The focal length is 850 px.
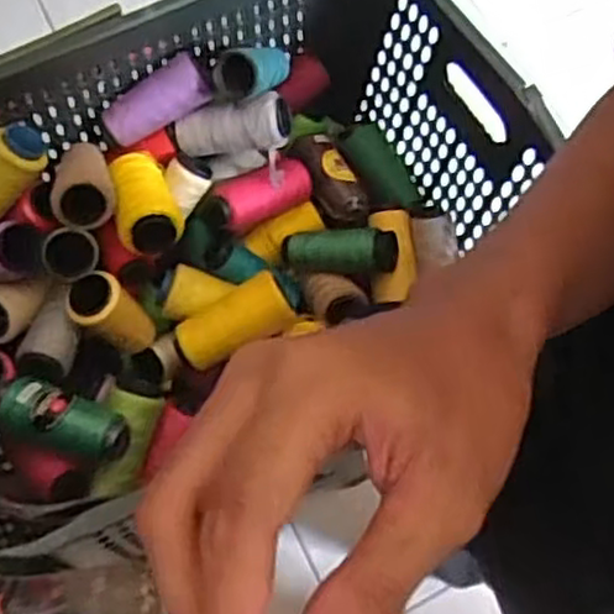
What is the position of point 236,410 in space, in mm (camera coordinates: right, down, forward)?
(-18, 26, 227)

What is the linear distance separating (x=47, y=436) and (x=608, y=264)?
54.0 cm

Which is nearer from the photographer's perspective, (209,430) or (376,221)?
(209,430)

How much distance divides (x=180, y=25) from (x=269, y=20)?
10.3 centimetres

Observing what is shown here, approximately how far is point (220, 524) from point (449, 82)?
0.671 metres

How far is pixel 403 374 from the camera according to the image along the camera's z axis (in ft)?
0.752

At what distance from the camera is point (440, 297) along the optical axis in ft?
0.901

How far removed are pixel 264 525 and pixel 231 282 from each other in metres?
0.656

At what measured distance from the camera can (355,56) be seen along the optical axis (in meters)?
0.931

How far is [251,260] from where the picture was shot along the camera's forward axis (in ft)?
2.822

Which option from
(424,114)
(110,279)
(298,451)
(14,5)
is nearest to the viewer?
(298,451)

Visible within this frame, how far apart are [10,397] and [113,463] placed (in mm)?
106

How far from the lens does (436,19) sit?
76.4cm

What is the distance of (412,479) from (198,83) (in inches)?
24.99

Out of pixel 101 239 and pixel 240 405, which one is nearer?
pixel 240 405

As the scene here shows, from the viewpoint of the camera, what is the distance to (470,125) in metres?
0.805

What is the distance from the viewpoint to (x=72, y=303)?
30.83 inches

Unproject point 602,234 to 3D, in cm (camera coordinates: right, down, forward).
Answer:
(11.4, -2.8, 32.5)

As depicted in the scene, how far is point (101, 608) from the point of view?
1287 millimetres

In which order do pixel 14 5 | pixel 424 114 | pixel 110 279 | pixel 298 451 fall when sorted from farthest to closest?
pixel 14 5
pixel 424 114
pixel 110 279
pixel 298 451

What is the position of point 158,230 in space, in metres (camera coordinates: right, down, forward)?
(-0.132, -0.070, 0.758)

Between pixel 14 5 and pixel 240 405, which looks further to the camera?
pixel 14 5

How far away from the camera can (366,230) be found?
2.837ft
